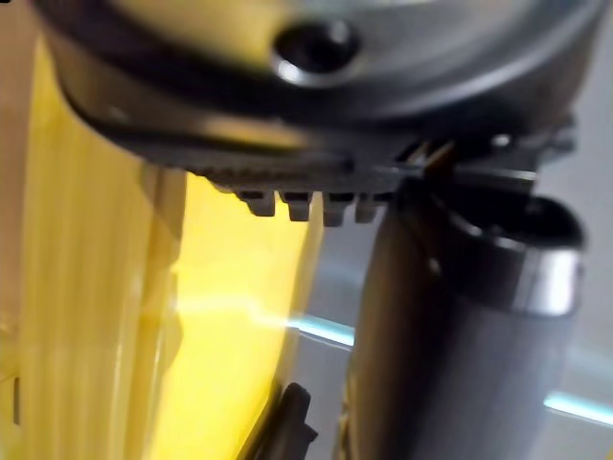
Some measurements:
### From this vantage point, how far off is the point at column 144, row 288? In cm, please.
The camera is separated from the point at column 144, row 288 by 11.2 cm.

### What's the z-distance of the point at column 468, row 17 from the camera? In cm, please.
From where the picture was taken, the point at column 468, row 17 is about 4.2 cm away.

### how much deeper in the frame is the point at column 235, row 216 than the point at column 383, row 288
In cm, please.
The extra depth of the point at column 235, row 216 over the point at column 383, row 288 is 12.8 cm.

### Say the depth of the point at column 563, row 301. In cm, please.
Along the camera's viewing axis, the point at column 563, row 301 is 5.1 cm out.

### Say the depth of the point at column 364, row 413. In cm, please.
The picture puts the point at column 364, row 413 at a depth of 7.4 cm.

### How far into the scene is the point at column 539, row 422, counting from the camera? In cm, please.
The picture puts the point at column 539, row 422 at a depth of 6.1 cm.

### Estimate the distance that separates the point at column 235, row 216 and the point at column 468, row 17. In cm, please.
Between the point at column 235, row 216 and the point at column 468, row 17, the distance is 17.3 cm.

